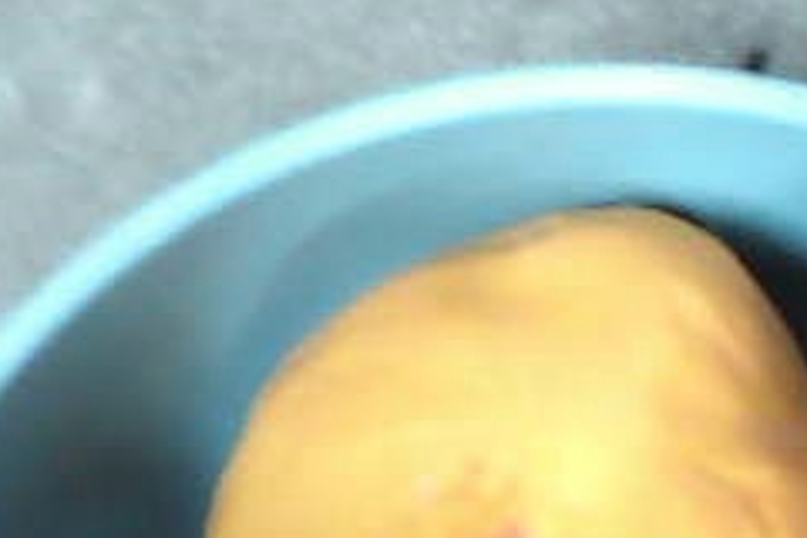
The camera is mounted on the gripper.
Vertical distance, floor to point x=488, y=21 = 0.0 cm
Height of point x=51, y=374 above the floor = 5.0 cm
